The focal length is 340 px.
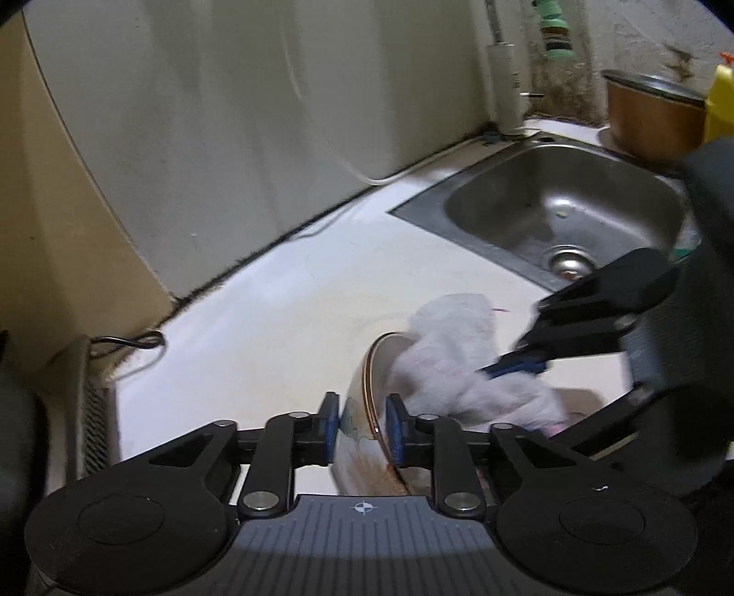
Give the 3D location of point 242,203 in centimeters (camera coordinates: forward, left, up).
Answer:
(40.8, 15.6, 14.8)

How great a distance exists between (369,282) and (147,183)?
0.943ft

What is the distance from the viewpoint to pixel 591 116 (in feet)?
1.698

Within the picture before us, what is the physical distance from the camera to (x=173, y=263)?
1.273 feet

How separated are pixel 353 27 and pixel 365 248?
0.326 m

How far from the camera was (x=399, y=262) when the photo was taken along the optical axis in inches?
14.08

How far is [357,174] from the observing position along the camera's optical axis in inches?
18.89

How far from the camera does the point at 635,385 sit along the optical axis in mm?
125

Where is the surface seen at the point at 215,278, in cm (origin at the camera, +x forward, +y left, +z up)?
(43.4, 20.0, 5.4)

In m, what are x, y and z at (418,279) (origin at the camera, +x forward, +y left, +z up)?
(0.330, -0.053, 0.037)

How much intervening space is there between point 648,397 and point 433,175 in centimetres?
45.3

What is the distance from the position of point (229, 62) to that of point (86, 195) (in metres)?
0.228

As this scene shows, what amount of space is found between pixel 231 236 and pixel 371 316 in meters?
0.235

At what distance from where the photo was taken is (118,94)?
0.244m

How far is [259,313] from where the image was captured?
0.363m

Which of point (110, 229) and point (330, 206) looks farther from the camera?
point (330, 206)

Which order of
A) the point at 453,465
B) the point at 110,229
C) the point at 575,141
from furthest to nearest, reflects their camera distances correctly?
the point at 575,141, the point at 110,229, the point at 453,465

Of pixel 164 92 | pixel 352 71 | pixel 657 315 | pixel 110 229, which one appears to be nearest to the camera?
pixel 657 315

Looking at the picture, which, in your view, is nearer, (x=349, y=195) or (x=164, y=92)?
(x=164, y=92)

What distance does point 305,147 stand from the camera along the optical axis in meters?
0.415

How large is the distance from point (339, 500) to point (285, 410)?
21.6 centimetres

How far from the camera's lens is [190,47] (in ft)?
0.857

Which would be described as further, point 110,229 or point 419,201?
point 419,201
